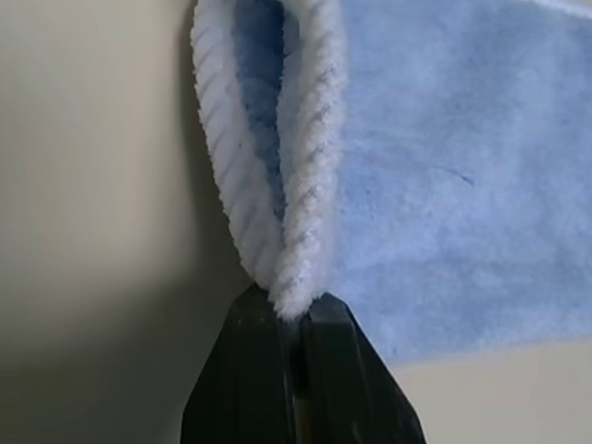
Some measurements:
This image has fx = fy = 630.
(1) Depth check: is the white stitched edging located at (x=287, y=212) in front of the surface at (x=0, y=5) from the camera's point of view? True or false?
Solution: true
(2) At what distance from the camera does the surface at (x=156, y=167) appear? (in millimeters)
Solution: ~146 mm
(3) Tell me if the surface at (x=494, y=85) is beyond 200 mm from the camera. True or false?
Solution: false
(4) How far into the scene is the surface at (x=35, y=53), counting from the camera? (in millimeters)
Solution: ~135 mm
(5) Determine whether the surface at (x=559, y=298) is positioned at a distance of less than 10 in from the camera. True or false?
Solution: true
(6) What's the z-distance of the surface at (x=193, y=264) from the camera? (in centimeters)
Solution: ~14.7 cm
